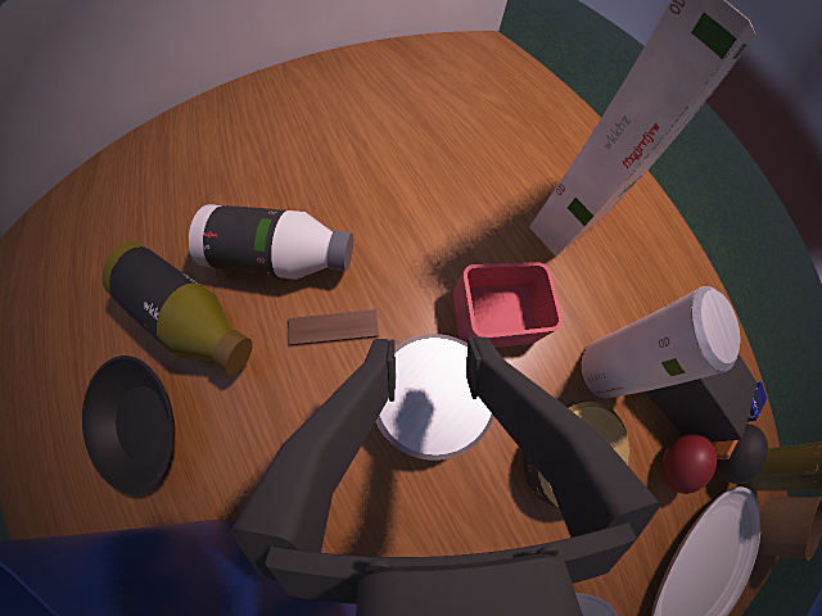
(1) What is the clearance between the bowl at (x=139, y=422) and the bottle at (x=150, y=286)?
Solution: 2.1 cm
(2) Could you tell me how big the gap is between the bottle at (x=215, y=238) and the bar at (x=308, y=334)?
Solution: 3.0 cm
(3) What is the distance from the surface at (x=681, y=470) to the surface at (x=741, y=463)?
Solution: 9.8 cm
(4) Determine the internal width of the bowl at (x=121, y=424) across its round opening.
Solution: 10.7 cm
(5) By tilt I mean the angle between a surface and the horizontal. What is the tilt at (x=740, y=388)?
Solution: 0°
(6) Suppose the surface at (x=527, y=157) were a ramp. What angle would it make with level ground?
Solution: 0°
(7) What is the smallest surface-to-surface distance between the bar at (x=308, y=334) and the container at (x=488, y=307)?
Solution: 6.2 cm
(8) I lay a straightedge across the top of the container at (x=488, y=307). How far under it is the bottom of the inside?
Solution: 3.7 cm
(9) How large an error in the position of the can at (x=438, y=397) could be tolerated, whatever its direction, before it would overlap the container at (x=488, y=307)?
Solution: 0.6 cm
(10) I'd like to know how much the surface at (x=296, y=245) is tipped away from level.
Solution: 39°
